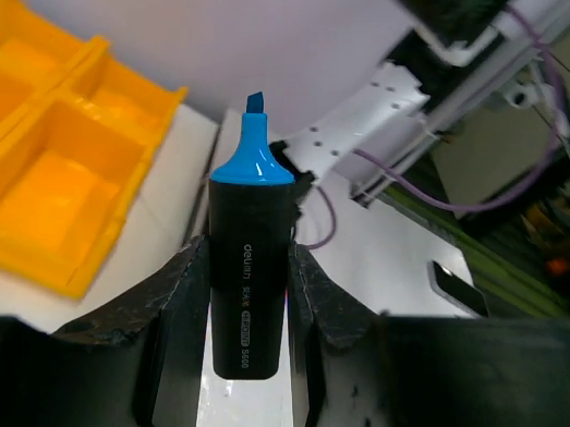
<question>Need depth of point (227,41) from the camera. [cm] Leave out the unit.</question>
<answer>66.0</answer>
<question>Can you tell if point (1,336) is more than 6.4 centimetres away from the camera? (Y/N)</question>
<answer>N.</answer>
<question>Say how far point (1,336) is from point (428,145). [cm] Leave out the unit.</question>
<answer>75.9</answer>
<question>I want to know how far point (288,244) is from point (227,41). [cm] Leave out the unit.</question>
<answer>59.7</answer>
